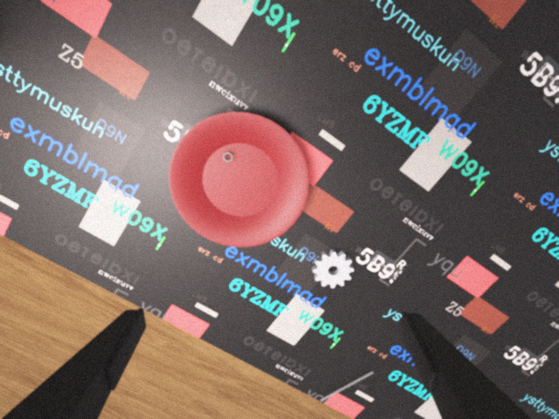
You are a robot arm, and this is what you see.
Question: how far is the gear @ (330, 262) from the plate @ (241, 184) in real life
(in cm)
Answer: Approximately 13.5 cm.

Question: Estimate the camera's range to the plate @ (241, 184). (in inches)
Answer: The depth is 14.5 in.

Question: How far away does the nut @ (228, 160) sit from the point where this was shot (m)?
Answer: 0.355 m.

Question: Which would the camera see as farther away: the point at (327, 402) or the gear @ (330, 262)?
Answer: The point at (327, 402) sits farther back.

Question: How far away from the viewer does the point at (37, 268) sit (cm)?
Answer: The point at (37, 268) sits about 132.9 cm away.

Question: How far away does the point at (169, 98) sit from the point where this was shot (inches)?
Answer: The point at (169, 98) sits about 13.4 in away.

